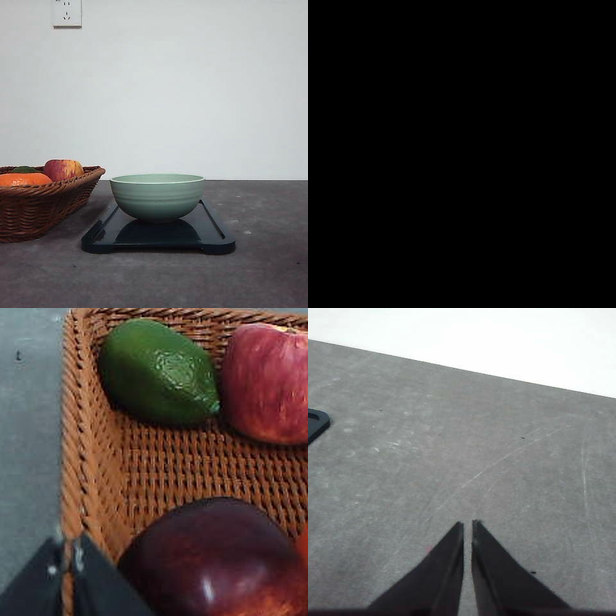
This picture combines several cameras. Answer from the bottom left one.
**Question:** Does the width of the green lime-like fruit at 159,371 exceed 3 cm?
1: Yes
2: No
**Answer:** 1

**Question:** Please tell me the depth of the dark red fruit at 220,576 as seen from the camera.
1: 41.3 cm
2: 19.9 cm
3: 85.9 cm
4: 9.5 cm
**Answer:** 2

**Question:** How long do you think the green lime-like fruit at 159,371 is?
1: 2.6 cm
2: 5.6 cm
3: 3.8 cm
4: 8.3 cm
**Answer:** 4

